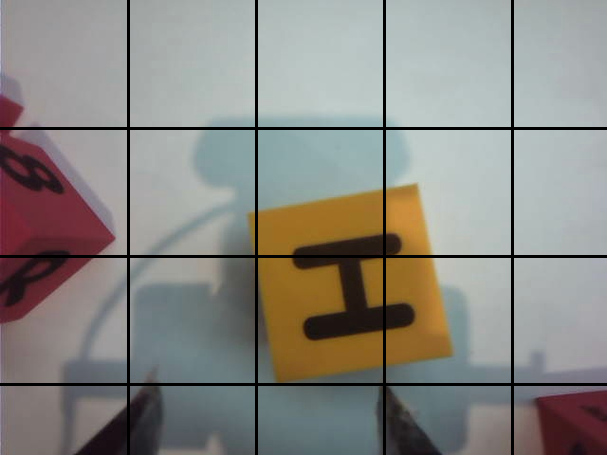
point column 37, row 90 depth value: 18.0 cm
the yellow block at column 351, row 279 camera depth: 12.1 cm
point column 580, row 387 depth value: 16.5 cm
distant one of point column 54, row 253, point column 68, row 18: point column 68, row 18
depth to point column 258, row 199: 17.4 cm
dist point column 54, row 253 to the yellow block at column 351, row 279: 10.0 cm
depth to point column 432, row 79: 17.5 cm
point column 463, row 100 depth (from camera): 17.4 cm
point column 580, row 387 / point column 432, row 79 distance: 13.3 cm
